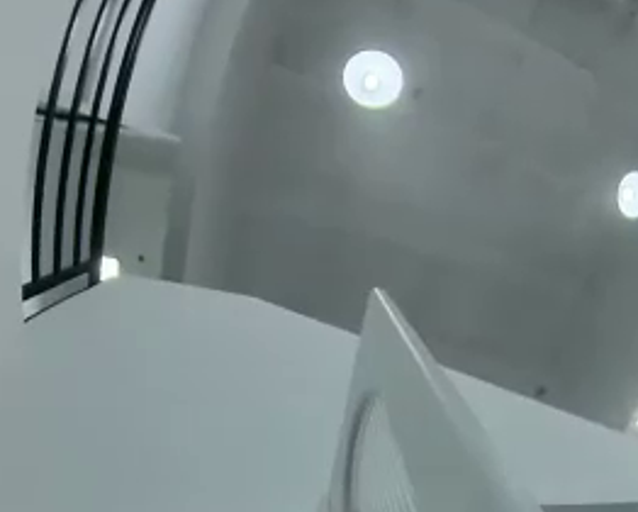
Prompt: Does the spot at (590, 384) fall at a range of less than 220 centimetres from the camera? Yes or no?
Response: no

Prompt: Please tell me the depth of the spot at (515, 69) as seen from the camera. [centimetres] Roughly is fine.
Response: 379 centimetres

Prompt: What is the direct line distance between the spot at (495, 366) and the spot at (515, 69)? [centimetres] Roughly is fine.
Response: 376 centimetres

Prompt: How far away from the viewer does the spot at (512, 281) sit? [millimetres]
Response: 4227 millimetres

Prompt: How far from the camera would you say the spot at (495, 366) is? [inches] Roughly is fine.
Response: 174 inches

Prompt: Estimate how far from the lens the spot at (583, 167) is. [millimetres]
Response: 3847 millimetres

